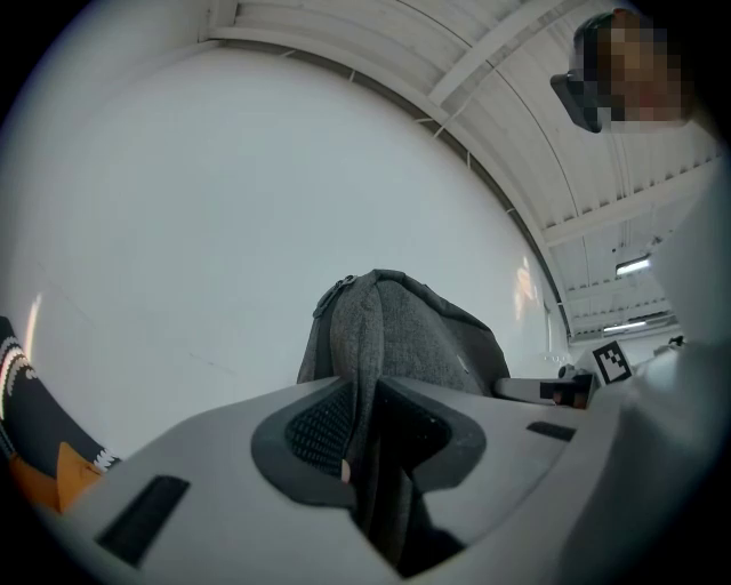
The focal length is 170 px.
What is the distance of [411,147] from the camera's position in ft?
2.36

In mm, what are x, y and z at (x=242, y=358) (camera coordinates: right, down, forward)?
(-247, 133, 292)

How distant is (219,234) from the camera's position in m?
0.31

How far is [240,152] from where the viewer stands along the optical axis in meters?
0.35

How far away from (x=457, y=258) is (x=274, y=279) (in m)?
0.67

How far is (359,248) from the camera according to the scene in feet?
1.51

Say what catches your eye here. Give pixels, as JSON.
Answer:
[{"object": "grey fabric", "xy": [388, 342]}]

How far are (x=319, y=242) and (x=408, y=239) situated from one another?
298 mm

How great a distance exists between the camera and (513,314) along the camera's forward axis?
841 mm

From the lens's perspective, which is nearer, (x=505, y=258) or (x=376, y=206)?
(x=376, y=206)

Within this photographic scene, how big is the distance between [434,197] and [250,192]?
710mm

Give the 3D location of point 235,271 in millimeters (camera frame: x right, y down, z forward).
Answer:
(-276, -44, 315)

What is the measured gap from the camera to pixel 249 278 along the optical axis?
32.7 centimetres

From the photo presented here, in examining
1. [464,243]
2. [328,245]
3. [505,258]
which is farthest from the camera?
[505,258]

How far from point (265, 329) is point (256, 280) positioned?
106 mm

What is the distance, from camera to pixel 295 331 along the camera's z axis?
35.0 cm

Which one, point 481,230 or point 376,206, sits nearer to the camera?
point 376,206

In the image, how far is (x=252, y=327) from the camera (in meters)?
0.31
